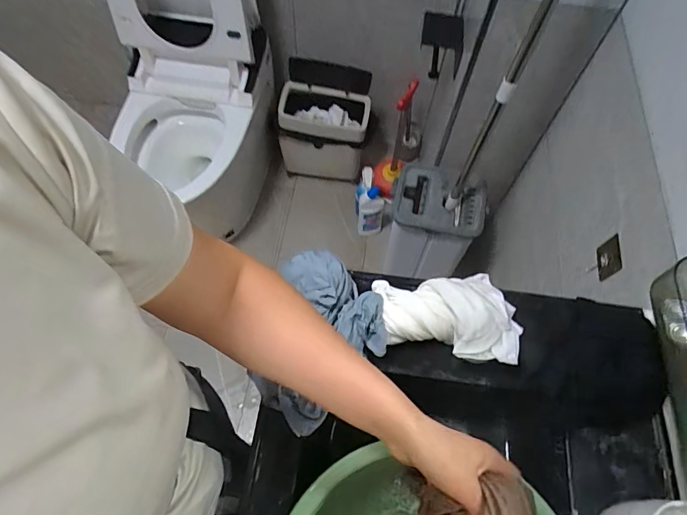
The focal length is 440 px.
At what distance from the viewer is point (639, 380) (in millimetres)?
546

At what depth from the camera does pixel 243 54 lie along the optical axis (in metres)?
1.254

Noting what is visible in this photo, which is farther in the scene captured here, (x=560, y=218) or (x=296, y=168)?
(x=296, y=168)

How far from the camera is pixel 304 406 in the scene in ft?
1.676

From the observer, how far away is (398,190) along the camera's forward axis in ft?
3.937

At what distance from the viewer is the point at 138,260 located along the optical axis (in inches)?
10.16

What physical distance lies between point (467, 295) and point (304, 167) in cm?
125.6

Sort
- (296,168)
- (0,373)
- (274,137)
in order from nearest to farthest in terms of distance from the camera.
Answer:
(0,373) → (274,137) → (296,168)

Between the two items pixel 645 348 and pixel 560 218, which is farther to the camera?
pixel 560 218

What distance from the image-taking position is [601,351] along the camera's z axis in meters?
0.557

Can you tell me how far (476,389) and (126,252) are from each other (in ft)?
1.532

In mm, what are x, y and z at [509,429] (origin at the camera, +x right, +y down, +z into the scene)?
(206, 214, 547)

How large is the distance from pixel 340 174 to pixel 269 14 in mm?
582

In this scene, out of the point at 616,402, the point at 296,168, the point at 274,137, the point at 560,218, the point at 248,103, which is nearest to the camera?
the point at 616,402

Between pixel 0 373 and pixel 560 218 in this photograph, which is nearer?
pixel 0 373

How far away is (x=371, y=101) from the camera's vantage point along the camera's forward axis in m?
1.491

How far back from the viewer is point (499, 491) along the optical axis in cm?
35.4

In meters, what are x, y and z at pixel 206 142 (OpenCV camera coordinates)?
(-0.454, -0.382, 1.460)

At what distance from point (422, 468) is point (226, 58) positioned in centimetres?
123.7

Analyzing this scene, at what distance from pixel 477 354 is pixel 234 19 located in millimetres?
1092

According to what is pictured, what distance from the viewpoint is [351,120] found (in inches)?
62.44

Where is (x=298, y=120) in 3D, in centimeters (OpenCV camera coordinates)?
(-15.4, -46.8, 149.7)
